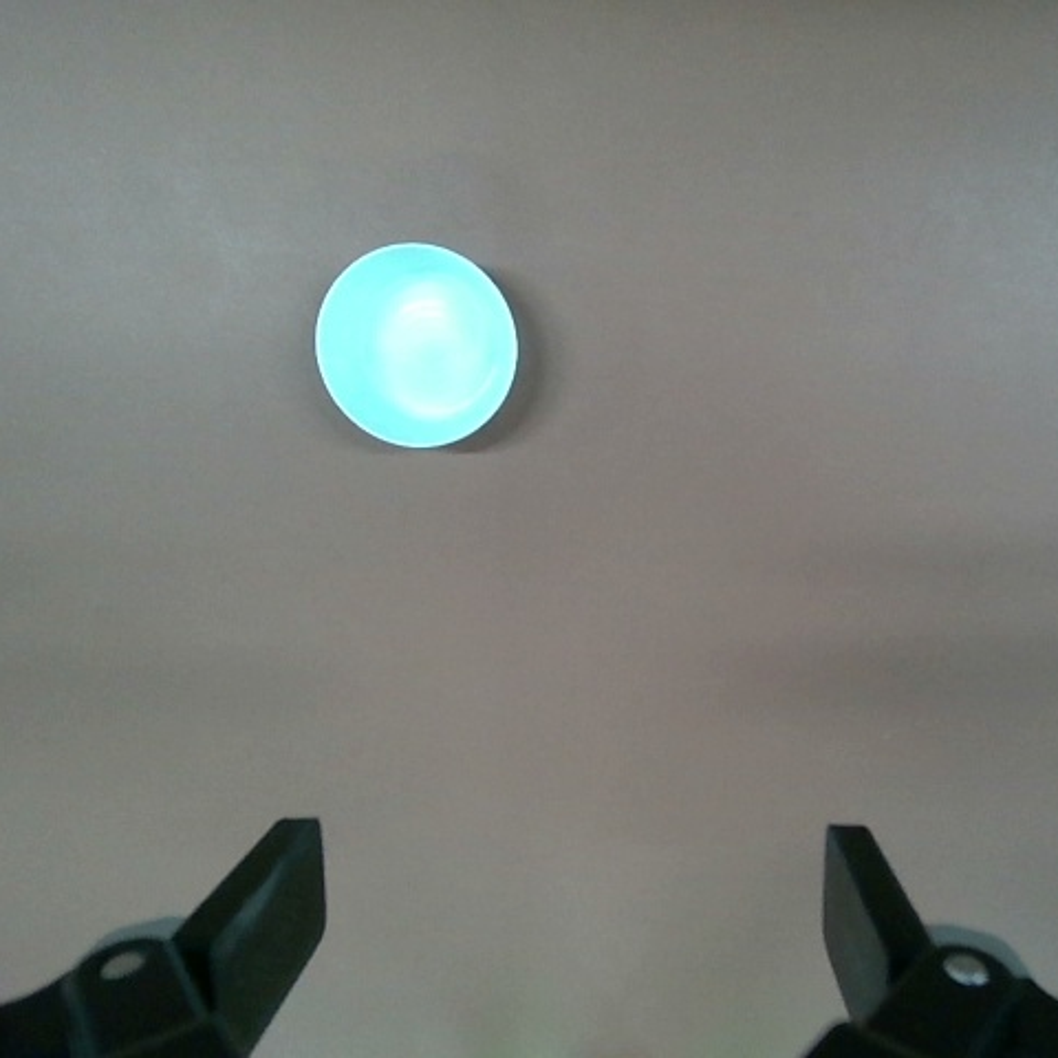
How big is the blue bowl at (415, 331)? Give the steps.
Real span ≈ 12.2 cm
Edge pixels: (416, 243), (416, 446)
Span in the image = 446 - 243 = 203 px
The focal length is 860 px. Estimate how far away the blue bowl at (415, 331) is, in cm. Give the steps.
Distance = focal length * real span / span in the image = 860 * 12.2 / 203 = 51.7 cm
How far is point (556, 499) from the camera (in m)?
0.569
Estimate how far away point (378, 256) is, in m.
0.506
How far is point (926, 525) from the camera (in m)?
0.577
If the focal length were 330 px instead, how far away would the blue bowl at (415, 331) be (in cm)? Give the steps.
Distance = focal length * real span / span in the image = 330 * 12.2 / 203 = 19.8 cm
